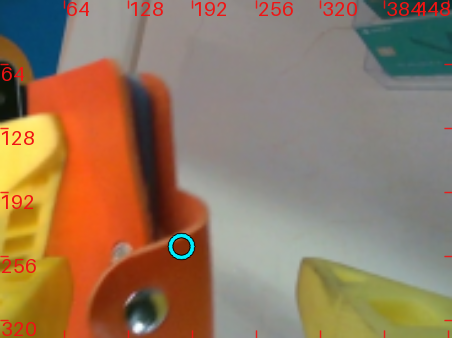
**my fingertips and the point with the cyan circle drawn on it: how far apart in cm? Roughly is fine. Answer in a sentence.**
The gap is 2 cm.

